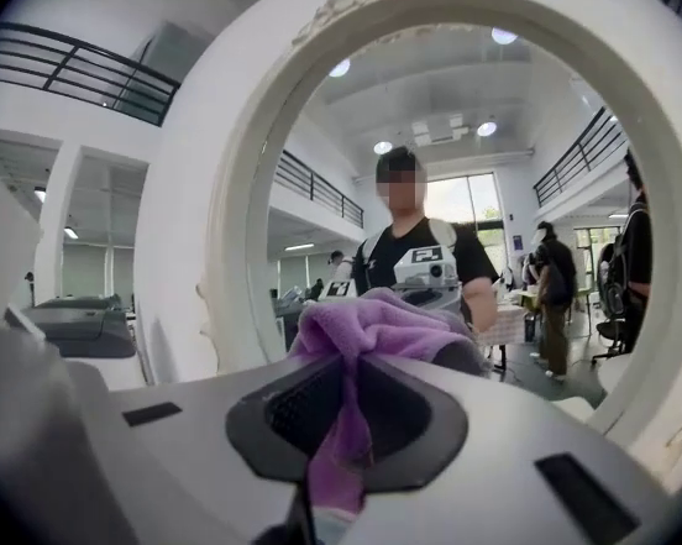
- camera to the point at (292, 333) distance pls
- 88.9 cm.
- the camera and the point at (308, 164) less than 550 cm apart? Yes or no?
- yes
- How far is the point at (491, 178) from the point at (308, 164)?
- That's roughly 568.3 cm.
